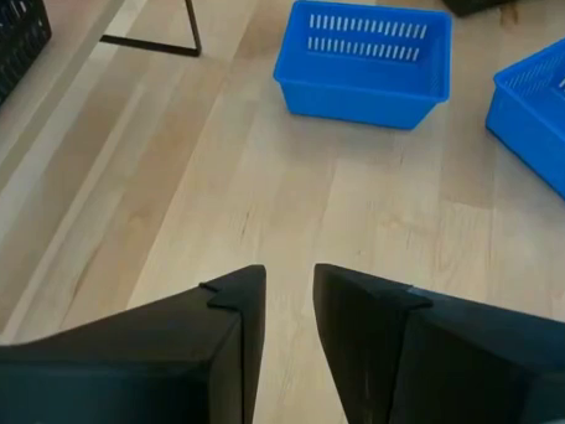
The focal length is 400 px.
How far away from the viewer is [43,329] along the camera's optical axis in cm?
31.2

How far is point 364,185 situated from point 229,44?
0.771 ft

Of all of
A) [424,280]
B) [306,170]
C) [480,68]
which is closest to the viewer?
[424,280]

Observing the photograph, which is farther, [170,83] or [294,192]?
[170,83]

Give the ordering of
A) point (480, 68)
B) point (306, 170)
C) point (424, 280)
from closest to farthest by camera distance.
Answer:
point (424, 280)
point (306, 170)
point (480, 68)

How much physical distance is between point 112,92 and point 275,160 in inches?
8.03

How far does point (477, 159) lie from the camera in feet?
1.268

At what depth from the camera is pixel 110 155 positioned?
392 millimetres

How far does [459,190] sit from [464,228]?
0.038 metres

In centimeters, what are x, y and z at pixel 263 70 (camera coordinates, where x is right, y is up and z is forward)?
(-2.2, 15.6, 44.3)

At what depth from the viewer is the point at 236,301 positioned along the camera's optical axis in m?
0.074

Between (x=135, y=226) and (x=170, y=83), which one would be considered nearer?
(x=135, y=226)

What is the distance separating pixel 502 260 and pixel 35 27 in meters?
0.383

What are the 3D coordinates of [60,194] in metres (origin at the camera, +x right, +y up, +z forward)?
(-0.216, 0.018, 0.372)

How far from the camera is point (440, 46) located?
40.0cm

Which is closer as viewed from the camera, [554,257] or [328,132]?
[554,257]

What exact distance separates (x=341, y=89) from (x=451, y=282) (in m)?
0.188

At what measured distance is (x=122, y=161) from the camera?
0.389 m

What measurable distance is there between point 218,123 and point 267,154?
0.064 metres

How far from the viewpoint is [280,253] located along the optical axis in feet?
1.128

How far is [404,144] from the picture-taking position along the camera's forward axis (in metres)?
0.395

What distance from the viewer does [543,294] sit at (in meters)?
0.328

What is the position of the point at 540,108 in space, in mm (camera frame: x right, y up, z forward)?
(250, 100, 410)
